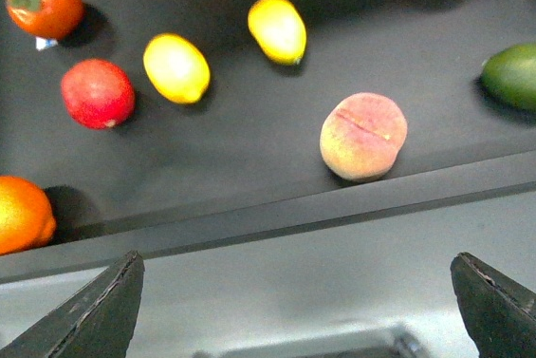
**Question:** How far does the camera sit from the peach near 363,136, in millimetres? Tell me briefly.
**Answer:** The peach near 363,136 has a depth from the camera of 341 mm.

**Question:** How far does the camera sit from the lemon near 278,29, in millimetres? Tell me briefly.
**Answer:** The lemon near 278,29 has a depth from the camera of 400 mm.

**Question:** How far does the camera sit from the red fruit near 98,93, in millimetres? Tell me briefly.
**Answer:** The red fruit near 98,93 has a depth from the camera of 412 mm.

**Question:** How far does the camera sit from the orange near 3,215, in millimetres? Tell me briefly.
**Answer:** The orange near 3,215 has a depth from the camera of 410 mm.

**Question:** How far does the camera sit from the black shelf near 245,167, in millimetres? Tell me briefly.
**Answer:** The black shelf near 245,167 has a depth from the camera of 430 mm.

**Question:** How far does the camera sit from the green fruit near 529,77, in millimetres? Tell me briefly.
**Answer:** The green fruit near 529,77 has a depth from the camera of 330 mm.

